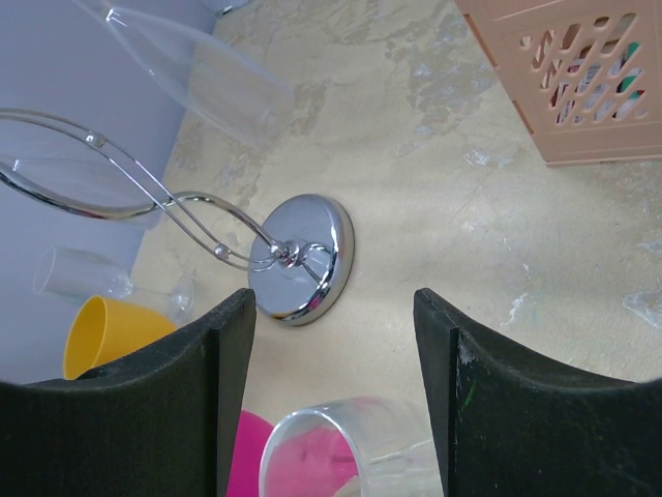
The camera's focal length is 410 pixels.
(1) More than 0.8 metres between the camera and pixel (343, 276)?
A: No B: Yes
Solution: A
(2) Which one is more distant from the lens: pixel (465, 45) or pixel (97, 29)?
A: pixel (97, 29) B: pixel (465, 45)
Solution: A
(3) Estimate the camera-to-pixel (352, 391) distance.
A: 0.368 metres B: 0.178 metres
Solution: A
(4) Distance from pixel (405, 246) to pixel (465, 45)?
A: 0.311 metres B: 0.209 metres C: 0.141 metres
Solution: B
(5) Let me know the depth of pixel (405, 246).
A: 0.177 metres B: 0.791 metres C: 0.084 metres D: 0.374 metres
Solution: D
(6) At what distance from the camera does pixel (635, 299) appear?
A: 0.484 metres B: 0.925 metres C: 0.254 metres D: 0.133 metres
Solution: C
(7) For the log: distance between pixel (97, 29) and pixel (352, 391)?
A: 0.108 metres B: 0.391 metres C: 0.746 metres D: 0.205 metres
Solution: C
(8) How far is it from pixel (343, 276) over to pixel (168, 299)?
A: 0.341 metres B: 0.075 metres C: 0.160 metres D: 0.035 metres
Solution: A
